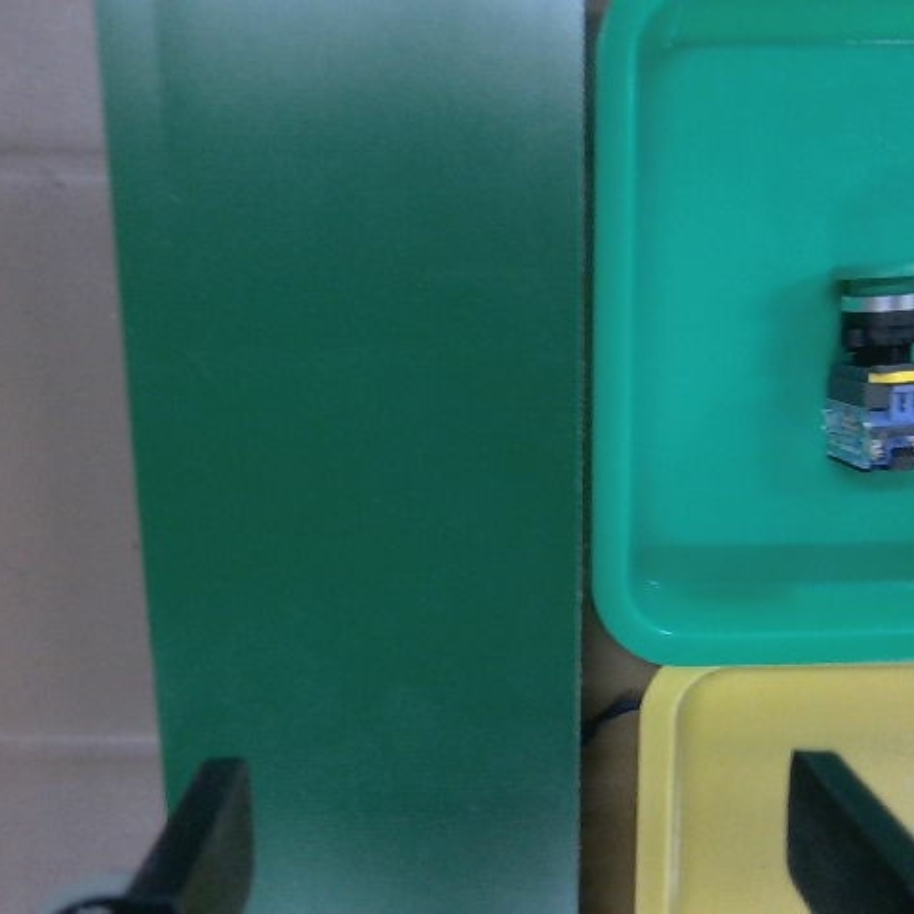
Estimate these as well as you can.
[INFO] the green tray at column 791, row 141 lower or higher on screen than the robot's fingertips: higher
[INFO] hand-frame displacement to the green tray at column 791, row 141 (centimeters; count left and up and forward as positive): (-12.1, 16.4, 19.8)
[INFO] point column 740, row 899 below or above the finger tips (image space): below
